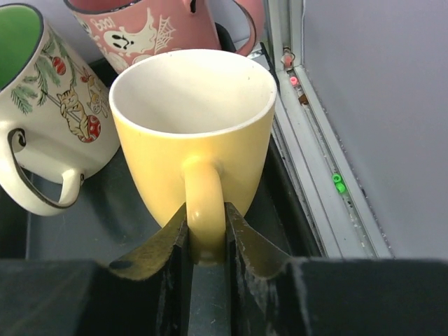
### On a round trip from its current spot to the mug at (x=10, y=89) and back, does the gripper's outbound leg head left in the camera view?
Yes

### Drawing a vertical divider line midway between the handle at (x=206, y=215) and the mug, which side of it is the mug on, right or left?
Left

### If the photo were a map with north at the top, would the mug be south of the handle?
No

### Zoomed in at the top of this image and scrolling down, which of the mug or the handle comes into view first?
The mug

